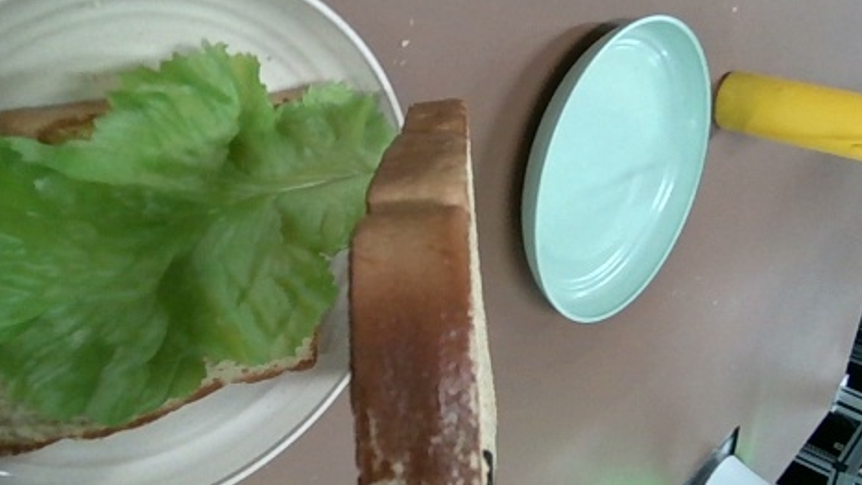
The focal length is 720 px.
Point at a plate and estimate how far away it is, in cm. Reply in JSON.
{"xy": [619, 148], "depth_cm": 48.4}
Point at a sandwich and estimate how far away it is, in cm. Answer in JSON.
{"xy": [106, 260], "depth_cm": 21.1}
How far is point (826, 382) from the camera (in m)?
1.33
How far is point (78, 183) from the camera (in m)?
0.20
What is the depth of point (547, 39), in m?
0.40
